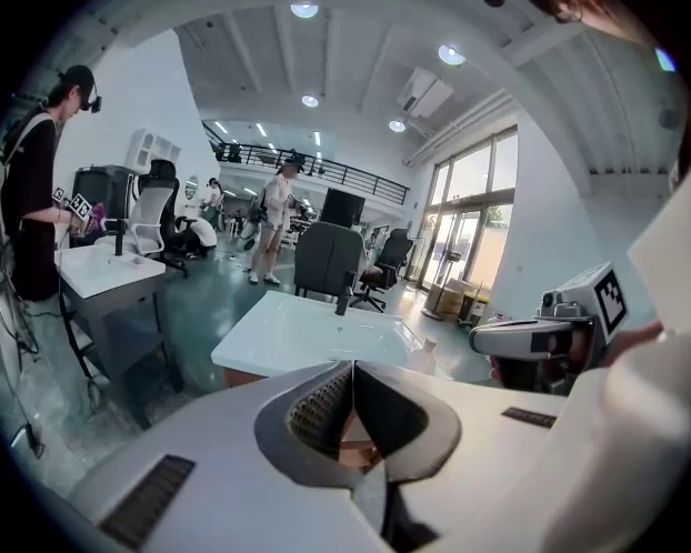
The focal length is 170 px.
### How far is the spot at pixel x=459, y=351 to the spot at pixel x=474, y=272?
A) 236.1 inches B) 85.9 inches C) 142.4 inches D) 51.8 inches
B

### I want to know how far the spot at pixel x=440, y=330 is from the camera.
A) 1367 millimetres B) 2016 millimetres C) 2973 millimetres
B

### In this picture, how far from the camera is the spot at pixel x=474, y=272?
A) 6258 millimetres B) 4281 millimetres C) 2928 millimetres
C

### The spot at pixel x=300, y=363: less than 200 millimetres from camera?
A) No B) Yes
A

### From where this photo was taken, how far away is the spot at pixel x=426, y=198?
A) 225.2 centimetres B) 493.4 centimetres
B

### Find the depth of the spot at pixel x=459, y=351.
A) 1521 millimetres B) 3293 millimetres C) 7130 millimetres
A

